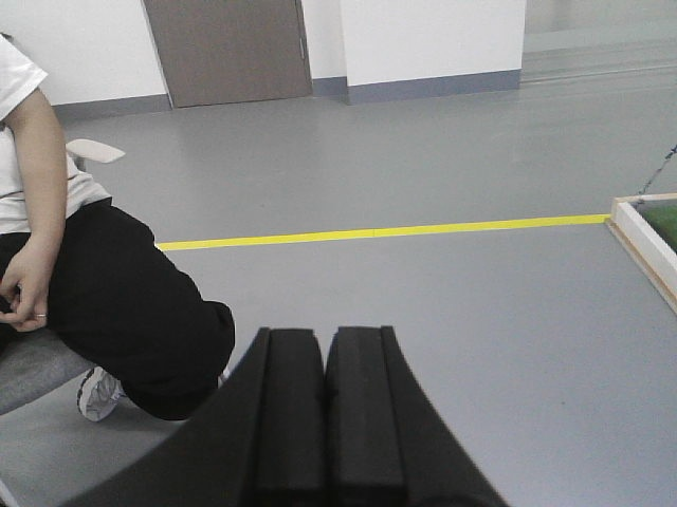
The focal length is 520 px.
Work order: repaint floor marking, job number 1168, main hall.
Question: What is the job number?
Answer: The job number is 1168.

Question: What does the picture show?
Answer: A person in a white top and black trousers sits at the left of a room with a grey floor, with dark gripper fingers in the foreground.

Question: how much behind point (x=572, y=240) is point (x=493, y=131)
Report lengths in meters. Use a full sentence.
Answer: Point (x=493, y=131) is more remote from the camera than point (x=572, y=240) by 0.80 m.

Question: Which of these two is further from the camera: point (x=304, y=101), point (x=445, y=333)? Use a full sentence.
Answer: Of point (x=304, y=101) and point (x=445, y=333), the more remote from the camera is point (x=304, y=101).

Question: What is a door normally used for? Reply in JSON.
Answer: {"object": "door", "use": "opening and closing the way into a room or building"}

Question: Any idea how far the white-framed panel @ (x=645, y=237) is from point (x=218, y=99)? Report lengths in meters. Use a full sentence.
Answer: A string stretched from the white-framed panel @ (x=645, y=237) to point (x=218, y=99) would measure 2.58 m.

Question: What depth would a depth sensor at the camera report for point (x=218, y=99)? Report lengths in meters. Use a full sentence.
Answer: The distance from the camera to point (x=218, y=99) is 3.33 m.

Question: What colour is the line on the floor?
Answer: The line on the floor is yellow.

